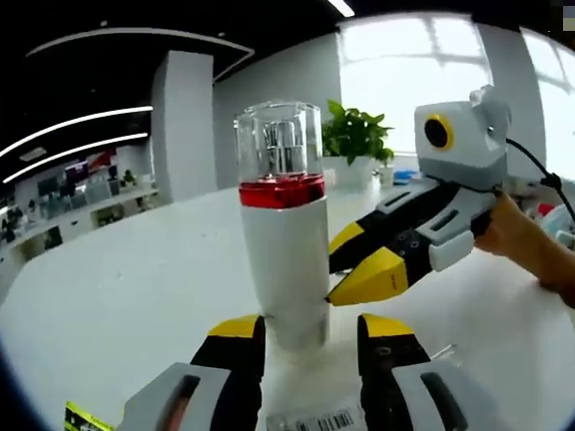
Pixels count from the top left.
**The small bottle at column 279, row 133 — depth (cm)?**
9.2 cm.

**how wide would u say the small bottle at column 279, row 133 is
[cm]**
4.5 cm.

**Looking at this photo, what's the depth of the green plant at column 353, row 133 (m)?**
0.766 m.

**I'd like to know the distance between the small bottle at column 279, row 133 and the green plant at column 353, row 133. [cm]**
76.4 cm.

